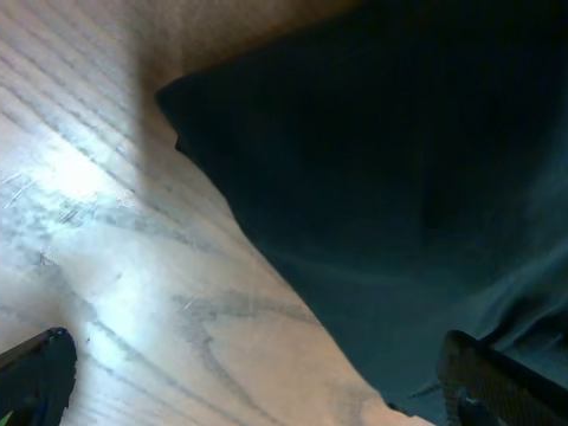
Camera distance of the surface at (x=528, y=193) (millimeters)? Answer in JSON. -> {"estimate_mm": 185}
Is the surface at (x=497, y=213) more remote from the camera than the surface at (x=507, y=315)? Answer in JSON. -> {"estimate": false}
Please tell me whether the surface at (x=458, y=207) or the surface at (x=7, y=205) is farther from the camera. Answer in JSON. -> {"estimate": "surface at (x=458, y=207)"}
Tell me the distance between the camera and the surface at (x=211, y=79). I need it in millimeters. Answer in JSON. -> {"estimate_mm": 146}
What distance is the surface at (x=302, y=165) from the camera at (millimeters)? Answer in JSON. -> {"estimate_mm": 158}
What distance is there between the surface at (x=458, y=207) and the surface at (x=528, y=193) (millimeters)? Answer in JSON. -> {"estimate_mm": 35}
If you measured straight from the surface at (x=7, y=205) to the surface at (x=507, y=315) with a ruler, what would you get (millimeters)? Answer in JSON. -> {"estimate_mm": 248}
